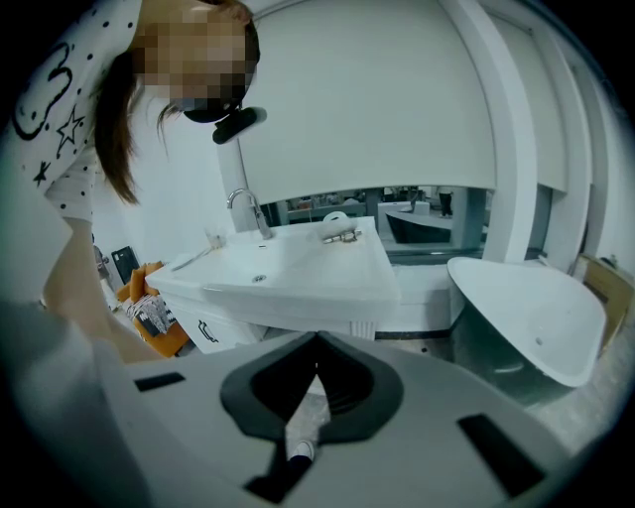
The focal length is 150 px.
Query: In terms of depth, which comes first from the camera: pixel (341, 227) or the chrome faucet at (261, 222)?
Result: Pixel (341, 227)
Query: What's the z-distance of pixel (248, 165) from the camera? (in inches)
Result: About 32 inches
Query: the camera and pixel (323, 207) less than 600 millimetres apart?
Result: No
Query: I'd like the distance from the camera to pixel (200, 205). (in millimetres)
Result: About 803 millimetres
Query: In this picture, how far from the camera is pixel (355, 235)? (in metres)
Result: About 0.56 metres
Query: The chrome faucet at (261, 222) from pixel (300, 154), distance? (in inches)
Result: About 18 inches
